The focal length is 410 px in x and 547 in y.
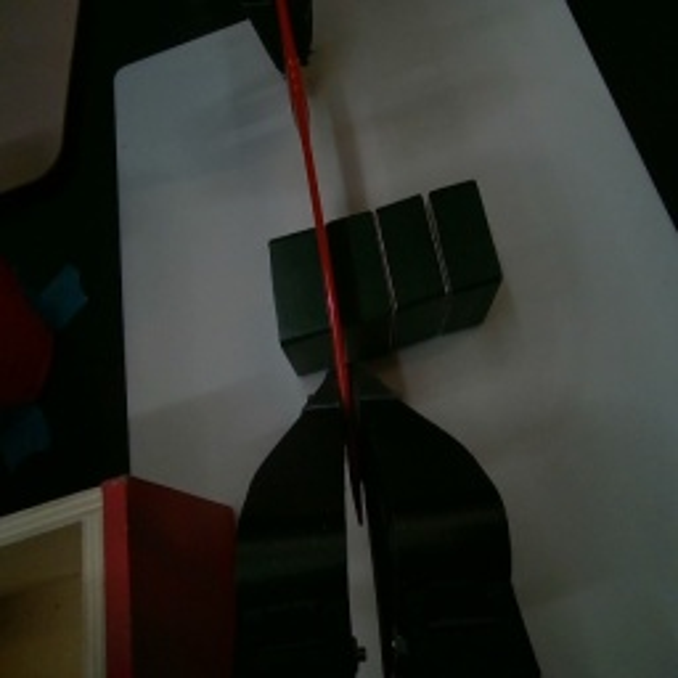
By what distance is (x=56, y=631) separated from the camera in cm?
16.6

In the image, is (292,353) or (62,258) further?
(62,258)

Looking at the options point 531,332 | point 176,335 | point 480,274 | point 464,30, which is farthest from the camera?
point 464,30

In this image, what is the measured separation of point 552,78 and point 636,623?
0.20 metres

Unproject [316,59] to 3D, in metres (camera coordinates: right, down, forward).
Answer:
(-0.015, -0.128, 0.247)

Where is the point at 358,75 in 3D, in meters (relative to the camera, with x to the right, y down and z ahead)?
(0.011, -0.117, 0.240)

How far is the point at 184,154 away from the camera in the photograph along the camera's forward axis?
240 mm

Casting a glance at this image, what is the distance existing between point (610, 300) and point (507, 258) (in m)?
0.05

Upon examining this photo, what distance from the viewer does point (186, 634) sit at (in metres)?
0.11

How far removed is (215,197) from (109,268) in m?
0.07

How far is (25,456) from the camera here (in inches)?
7.83

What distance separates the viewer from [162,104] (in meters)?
0.25

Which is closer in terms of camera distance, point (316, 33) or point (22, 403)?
point (22, 403)

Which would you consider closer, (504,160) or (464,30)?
(504,160)

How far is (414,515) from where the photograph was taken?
7.5 cm

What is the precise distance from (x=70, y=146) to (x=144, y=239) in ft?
0.27

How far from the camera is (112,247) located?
22.8 centimetres

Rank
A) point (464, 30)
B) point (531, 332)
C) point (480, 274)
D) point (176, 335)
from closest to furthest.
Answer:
point (480, 274) → point (531, 332) → point (176, 335) → point (464, 30)

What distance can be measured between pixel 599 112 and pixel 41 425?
1.022ft

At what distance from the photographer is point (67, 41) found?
275 mm

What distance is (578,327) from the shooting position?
0.18 metres

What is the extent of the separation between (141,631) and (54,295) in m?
0.18

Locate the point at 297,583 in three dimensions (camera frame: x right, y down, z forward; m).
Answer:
(-0.008, 0.032, 0.072)
